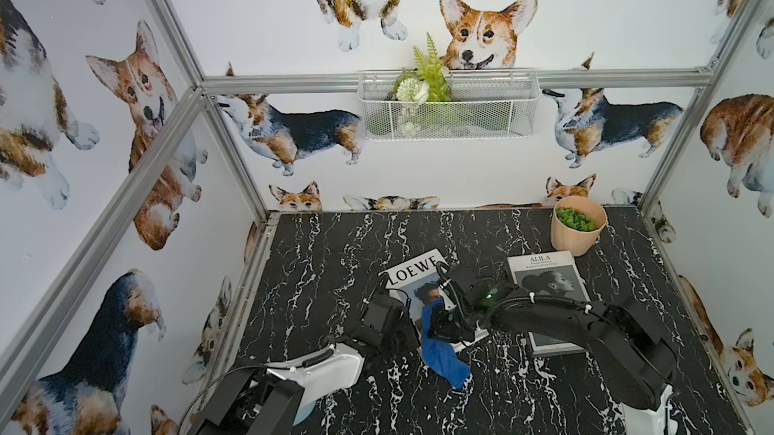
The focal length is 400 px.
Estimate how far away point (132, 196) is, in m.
0.693
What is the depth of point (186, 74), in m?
0.897
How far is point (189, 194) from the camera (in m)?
0.903
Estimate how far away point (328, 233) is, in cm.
119.6
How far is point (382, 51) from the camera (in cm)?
88.8
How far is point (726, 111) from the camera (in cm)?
94.2
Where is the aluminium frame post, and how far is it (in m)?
(708, 75), 0.936 m
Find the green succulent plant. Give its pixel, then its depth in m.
(575, 219), 1.062 m
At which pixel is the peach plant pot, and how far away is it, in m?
(577, 222), 1.057 m
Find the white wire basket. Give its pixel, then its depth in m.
(483, 102), 0.855 m
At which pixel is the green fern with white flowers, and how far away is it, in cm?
(428, 82), 83.2 cm
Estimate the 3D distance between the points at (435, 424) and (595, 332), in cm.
46.5
